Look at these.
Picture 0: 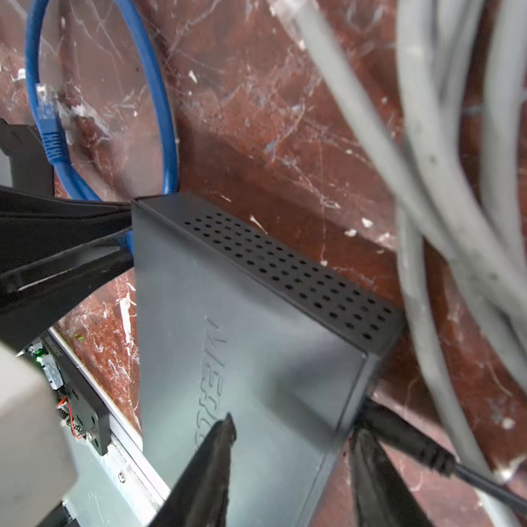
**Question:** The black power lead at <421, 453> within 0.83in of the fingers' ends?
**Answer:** No.

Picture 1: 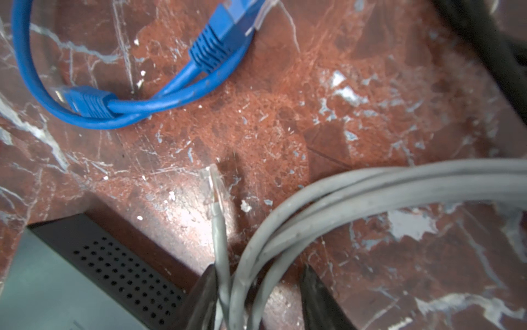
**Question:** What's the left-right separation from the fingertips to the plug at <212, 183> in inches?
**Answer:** left by 1

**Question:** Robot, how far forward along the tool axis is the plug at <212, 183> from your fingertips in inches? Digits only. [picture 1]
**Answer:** 1

